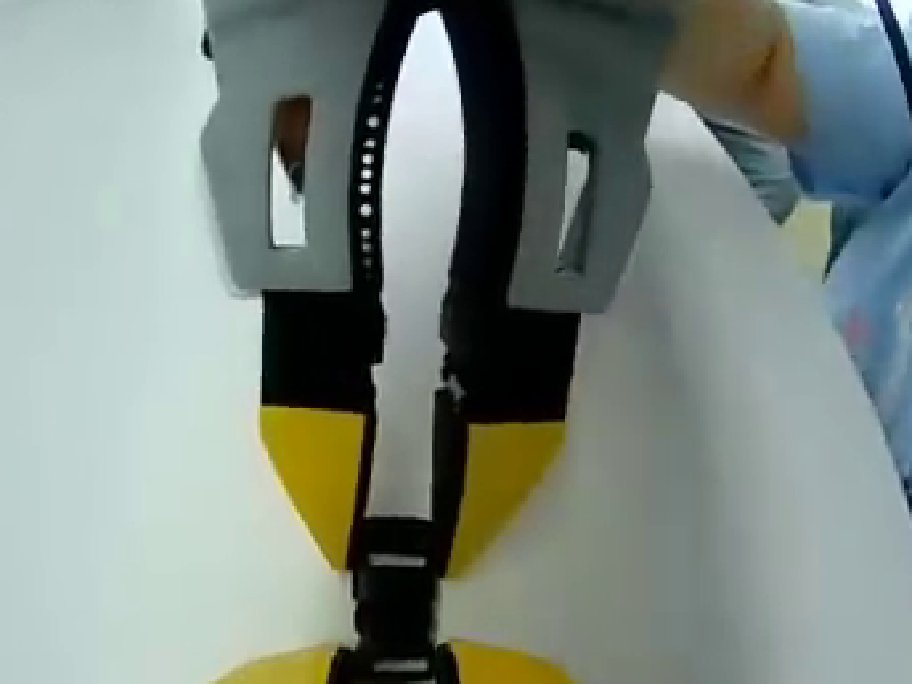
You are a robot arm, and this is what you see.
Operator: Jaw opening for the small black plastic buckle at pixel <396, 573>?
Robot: That'd be about 1.9 centimeters.
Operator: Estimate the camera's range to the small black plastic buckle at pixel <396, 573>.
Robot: I'd estimate 13.1 centimeters.
